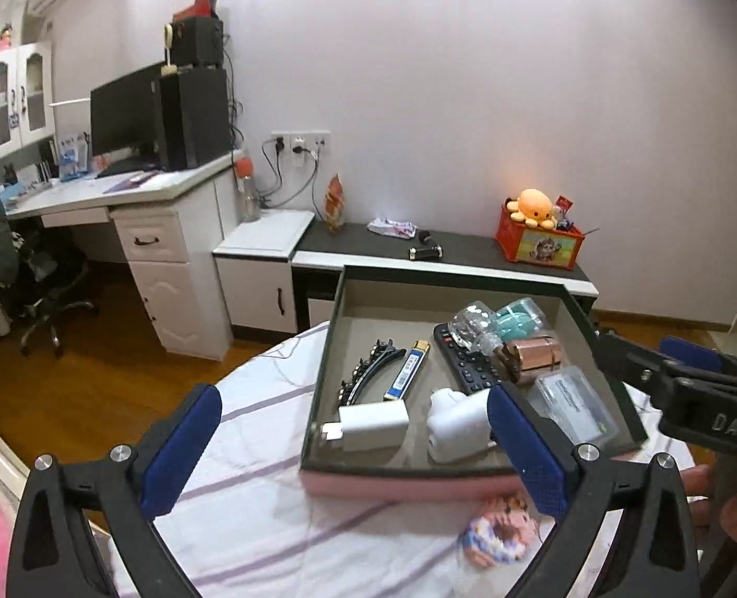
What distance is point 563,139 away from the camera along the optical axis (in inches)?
41.26

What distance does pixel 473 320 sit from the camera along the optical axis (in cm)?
30.8

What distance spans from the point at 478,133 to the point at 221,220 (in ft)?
3.463

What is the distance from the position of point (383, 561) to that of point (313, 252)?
104.2 cm

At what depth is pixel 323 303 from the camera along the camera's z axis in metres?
1.164

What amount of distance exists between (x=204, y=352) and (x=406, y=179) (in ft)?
3.565

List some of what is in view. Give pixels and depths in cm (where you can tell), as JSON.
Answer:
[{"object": "black hair clip", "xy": [367, 374], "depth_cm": 29.0}, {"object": "dark-rimmed tray", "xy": [331, 346]}, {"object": "monitor", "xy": [125, 121], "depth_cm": 94.1}, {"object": "blue lighter", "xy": [406, 368], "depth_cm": 28.4}]

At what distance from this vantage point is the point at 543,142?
3.514 ft

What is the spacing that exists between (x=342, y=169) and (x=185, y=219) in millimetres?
659

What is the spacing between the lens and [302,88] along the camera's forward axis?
1041 millimetres

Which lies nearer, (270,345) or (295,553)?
(295,553)

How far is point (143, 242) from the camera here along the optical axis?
0.864 meters

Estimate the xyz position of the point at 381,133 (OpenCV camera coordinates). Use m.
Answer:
(0.056, -0.645, 1.134)

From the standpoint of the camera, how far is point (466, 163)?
3.849 ft

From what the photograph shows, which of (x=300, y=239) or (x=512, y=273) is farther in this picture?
(x=300, y=239)

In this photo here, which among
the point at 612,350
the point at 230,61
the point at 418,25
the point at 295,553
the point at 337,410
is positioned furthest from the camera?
the point at 230,61

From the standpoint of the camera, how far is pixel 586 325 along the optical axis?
29.9 centimetres

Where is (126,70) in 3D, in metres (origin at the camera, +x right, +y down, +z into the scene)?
(-1.175, -1.126, 0.922)
